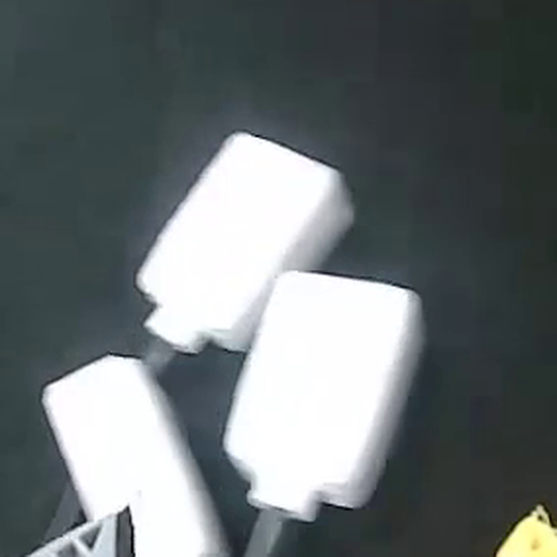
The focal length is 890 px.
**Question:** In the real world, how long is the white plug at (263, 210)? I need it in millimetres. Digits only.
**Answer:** 59

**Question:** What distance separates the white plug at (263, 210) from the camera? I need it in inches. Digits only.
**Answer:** 8.9

